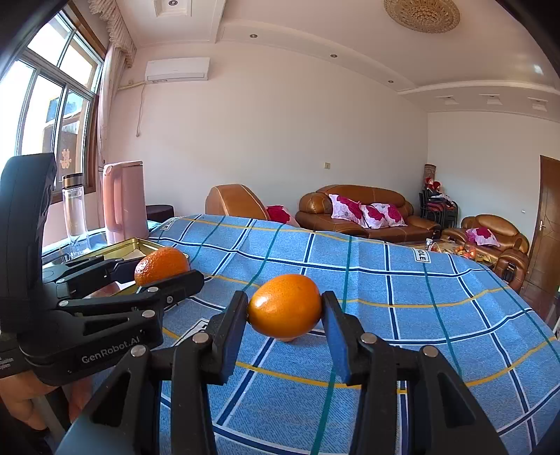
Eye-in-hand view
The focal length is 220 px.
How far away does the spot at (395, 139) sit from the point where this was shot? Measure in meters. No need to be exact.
That's 3.12 meters.
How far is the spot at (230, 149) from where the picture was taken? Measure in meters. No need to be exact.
It's 2.38 meters away.
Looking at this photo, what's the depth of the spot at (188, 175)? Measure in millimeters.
It's 2306 millimeters away.
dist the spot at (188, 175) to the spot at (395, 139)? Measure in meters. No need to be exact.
About 3.39 meters.
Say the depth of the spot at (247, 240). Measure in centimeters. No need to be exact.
46 centimeters from the camera.
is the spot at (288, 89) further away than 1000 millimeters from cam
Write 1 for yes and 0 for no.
1
